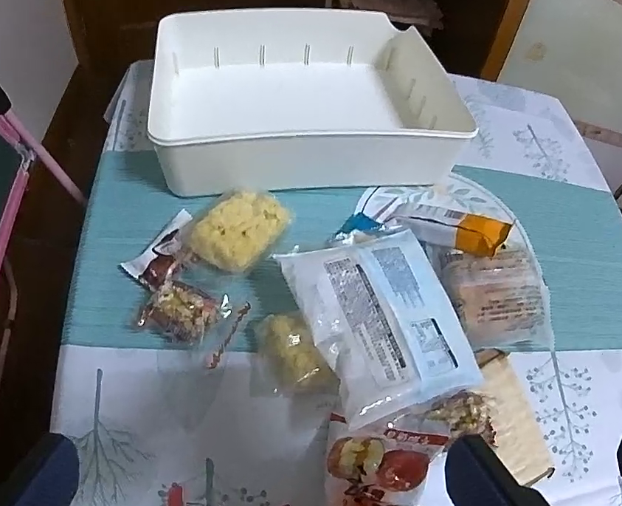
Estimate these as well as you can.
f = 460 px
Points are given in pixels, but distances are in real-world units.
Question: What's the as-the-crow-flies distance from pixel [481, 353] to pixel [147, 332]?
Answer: 28.6cm.

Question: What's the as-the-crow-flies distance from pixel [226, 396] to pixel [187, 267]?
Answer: 11.4cm.

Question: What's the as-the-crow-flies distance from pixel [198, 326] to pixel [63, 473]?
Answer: 25.5cm.

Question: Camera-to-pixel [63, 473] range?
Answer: 8.7cm.

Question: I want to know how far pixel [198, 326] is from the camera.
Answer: 34.0cm.

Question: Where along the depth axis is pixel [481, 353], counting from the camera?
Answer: 36.9cm.

